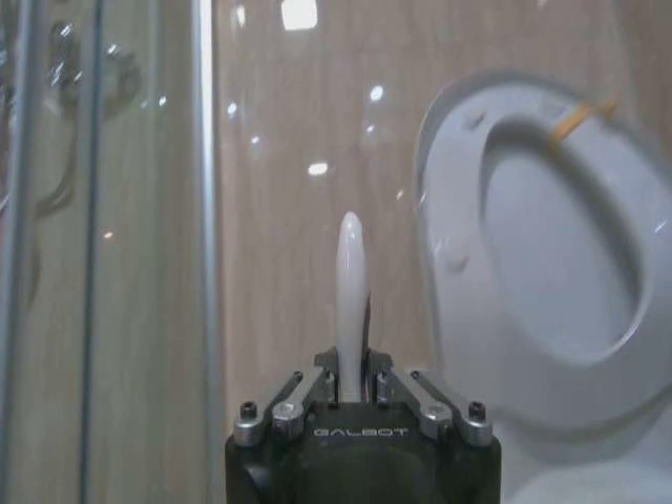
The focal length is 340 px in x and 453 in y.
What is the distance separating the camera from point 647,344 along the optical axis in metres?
0.426

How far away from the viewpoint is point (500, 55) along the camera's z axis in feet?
2.897

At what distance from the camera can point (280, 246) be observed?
801 millimetres

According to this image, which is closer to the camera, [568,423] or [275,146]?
[568,423]

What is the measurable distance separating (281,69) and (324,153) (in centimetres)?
20.5

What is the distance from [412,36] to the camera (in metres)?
0.884

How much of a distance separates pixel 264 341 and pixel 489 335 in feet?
1.651

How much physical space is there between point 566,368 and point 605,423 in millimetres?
71

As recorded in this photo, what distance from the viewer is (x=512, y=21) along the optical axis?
892 millimetres

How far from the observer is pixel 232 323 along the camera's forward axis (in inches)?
30.50

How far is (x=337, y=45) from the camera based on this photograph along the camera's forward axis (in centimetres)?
87.9

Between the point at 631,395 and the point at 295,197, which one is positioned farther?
the point at 295,197

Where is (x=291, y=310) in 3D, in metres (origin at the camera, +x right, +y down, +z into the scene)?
(-0.110, 0.091, 0.777)

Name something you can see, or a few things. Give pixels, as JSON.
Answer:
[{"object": "handle", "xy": [351, 306]}]

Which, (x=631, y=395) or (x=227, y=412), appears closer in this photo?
(x=631, y=395)

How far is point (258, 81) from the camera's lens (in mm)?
868

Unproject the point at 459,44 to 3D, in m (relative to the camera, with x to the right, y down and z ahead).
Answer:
(0.311, -0.414, 0.882)

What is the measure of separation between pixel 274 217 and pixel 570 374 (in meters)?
0.616
